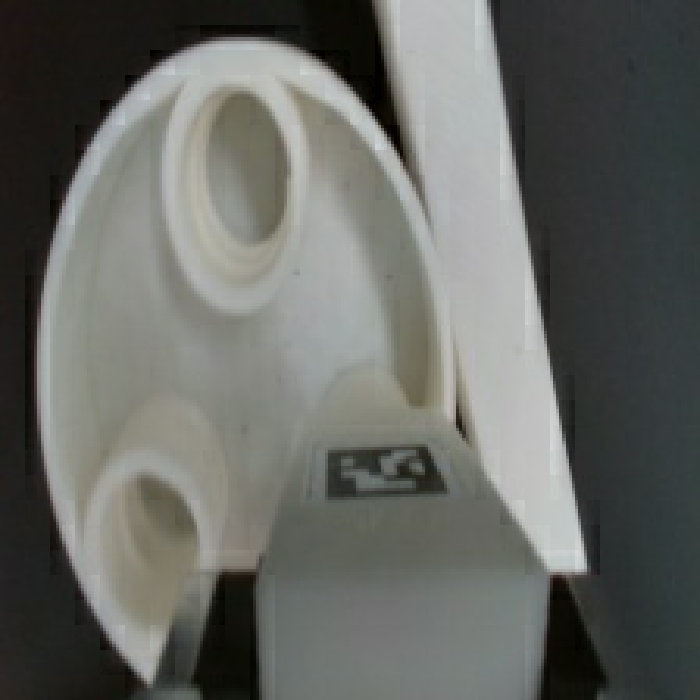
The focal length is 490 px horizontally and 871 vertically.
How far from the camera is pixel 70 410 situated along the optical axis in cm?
12.5

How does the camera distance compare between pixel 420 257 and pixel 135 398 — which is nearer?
pixel 420 257

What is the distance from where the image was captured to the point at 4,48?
5.18 inches

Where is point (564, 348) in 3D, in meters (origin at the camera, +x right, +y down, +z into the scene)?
(0.065, 0.001, 0.155)

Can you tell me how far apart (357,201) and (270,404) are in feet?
0.136

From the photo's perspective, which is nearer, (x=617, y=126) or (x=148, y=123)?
(x=148, y=123)

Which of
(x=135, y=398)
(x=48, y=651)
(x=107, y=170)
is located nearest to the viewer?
(x=107, y=170)

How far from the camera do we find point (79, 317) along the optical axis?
0.127 meters

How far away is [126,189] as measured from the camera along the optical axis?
129mm

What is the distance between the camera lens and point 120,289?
13.3cm

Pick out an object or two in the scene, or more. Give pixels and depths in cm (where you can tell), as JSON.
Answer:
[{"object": "leg", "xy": [392, 517]}, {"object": "seat", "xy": [142, 345], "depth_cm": 13.6}]

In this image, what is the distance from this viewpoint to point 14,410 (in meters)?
0.148

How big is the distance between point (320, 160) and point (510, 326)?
0.054 metres

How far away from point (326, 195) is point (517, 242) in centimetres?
4.9

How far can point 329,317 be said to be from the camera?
138mm

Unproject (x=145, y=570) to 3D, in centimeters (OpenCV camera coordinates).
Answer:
(-5.8, 3.5, 13.8)

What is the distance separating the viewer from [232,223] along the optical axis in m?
0.133

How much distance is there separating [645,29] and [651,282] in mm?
43
